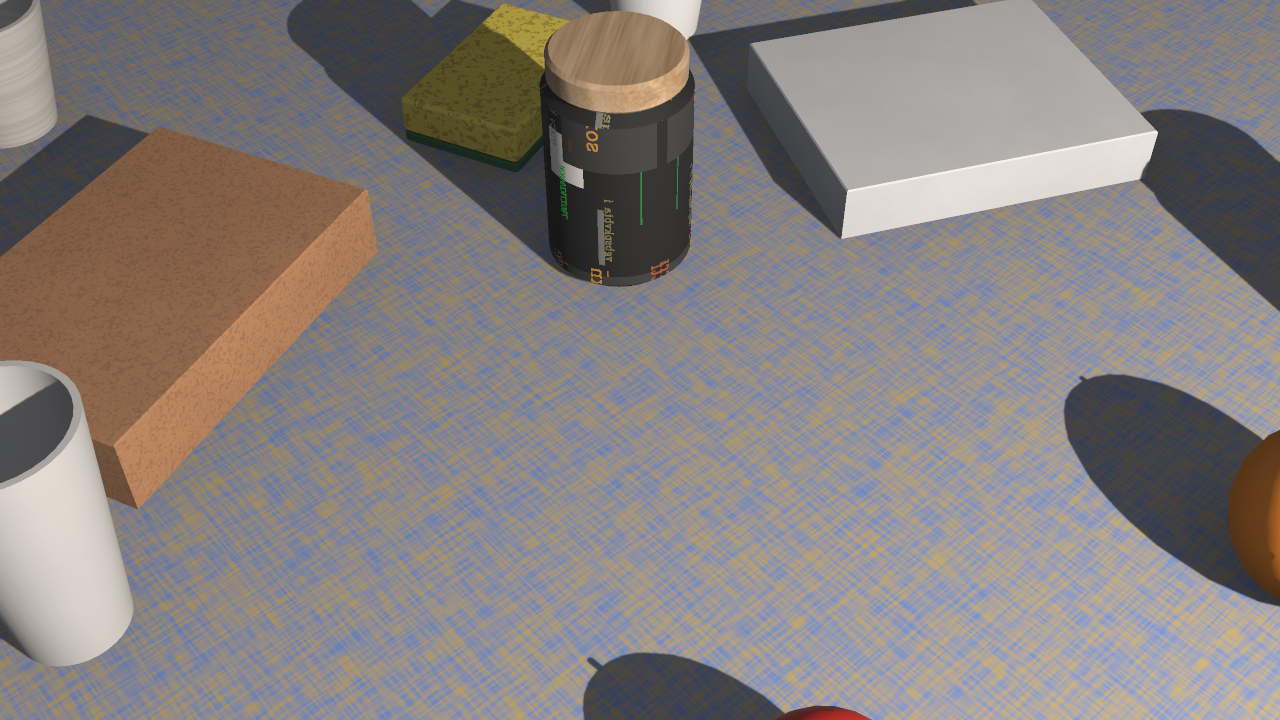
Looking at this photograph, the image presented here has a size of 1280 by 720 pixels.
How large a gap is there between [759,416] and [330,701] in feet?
0.75

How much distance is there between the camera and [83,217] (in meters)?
0.70

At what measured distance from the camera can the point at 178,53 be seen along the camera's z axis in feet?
2.89

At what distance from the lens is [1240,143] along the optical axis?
0.81 metres

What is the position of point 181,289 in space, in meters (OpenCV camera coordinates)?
(-0.211, -0.032, 0.664)

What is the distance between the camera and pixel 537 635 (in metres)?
0.58

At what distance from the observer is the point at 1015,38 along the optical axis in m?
0.83

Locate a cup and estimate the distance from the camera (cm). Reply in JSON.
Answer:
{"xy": [55, 524], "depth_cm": 50.9}

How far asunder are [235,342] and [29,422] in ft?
0.41

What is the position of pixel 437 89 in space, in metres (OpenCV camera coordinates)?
(-0.113, -0.151, 0.803)

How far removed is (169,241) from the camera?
68.8 centimetres

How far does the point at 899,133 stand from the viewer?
30.13 inches

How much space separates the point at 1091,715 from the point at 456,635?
0.25 meters

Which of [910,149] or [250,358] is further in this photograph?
[910,149]

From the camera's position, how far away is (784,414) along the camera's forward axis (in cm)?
66.3

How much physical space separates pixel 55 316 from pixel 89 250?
4.6cm

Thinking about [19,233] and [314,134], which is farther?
[314,134]
